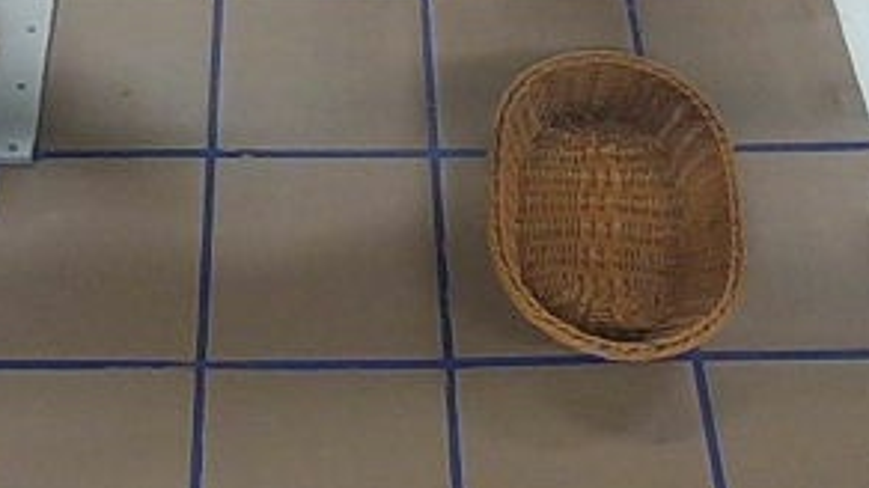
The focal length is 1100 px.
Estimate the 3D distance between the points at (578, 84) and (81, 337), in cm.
58.1
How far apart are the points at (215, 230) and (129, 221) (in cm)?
9.1
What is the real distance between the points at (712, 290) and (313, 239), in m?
0.390
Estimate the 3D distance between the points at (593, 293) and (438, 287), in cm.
15.1
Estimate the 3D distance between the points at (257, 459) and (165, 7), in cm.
55.0
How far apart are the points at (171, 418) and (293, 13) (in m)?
0.500
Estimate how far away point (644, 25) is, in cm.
126.5
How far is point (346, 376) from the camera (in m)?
1.056
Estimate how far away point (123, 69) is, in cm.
123.9
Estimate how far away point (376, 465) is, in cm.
101.3
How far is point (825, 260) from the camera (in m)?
1.114
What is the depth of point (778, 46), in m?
1.247
